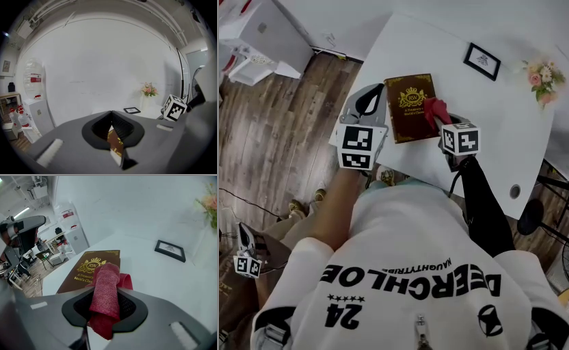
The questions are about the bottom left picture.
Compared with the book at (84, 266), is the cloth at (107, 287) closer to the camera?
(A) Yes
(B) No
(A) Yes
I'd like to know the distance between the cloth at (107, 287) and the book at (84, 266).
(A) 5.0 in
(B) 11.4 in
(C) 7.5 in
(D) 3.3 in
(A) 5.0 in
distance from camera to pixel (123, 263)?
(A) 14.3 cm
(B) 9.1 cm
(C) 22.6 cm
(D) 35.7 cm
(C) 22.6 cm
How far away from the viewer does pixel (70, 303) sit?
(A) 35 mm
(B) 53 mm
(B) 53 mm
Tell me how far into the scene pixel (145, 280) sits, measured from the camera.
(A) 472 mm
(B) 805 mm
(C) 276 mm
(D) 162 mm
(D) 162 mm
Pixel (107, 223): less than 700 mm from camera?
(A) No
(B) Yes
(B) Yes
